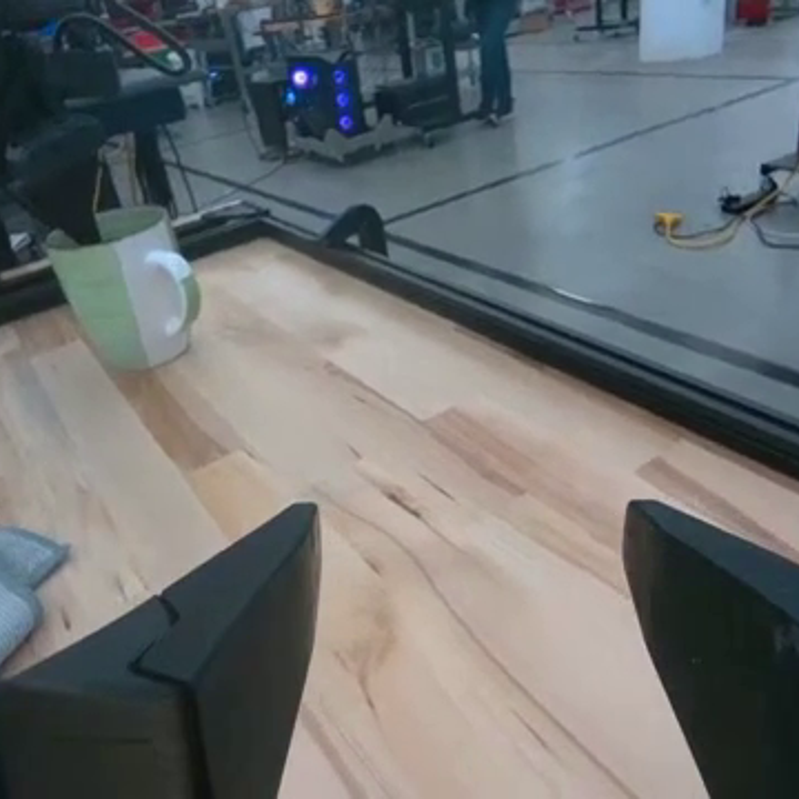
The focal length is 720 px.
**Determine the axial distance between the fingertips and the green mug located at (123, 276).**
39.8 cm

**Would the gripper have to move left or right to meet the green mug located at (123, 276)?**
Left

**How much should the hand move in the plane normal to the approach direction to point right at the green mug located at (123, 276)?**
20.5 cm left / 3.7 cm down

